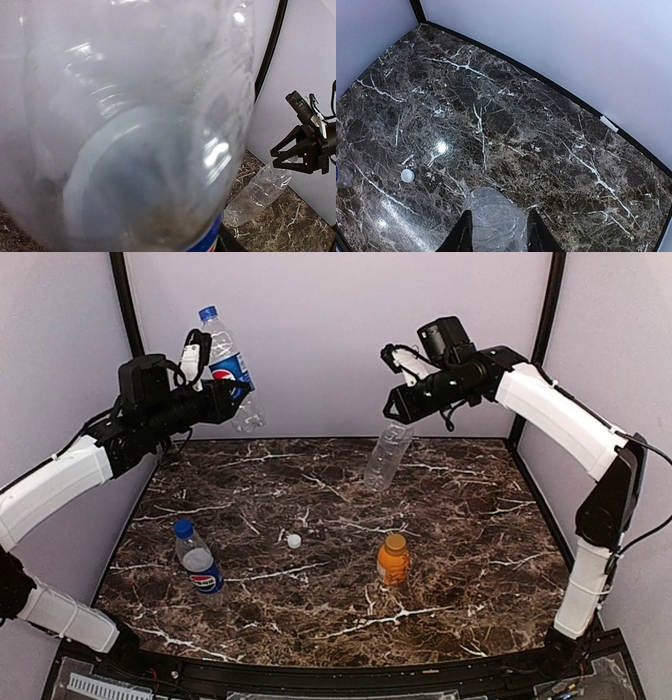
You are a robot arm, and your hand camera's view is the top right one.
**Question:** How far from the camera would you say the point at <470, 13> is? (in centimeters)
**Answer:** 47.8 centimeters

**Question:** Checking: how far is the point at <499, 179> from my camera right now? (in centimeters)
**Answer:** 37.8 centimeters

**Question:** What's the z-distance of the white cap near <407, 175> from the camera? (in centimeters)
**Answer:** 36.9 centimeters

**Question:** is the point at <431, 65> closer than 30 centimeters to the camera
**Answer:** no

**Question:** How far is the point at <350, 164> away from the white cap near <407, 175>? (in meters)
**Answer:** 0.213 meters

